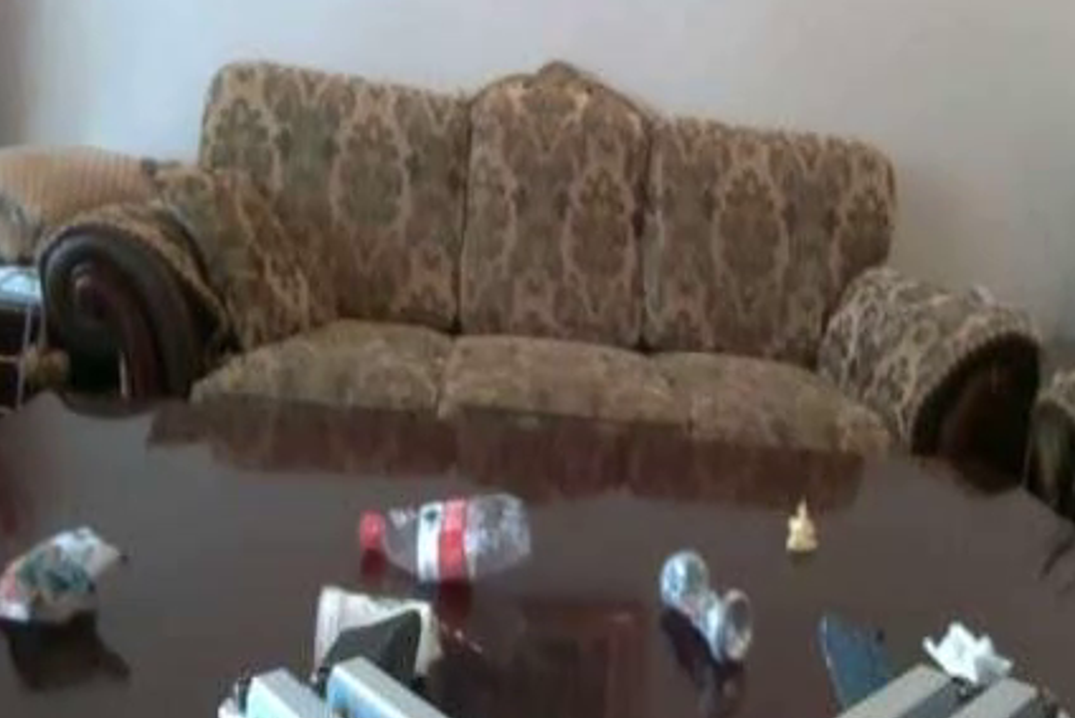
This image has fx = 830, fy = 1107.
* **the bottle at pixel <442, 536> longest dimension:** 20.5 cm
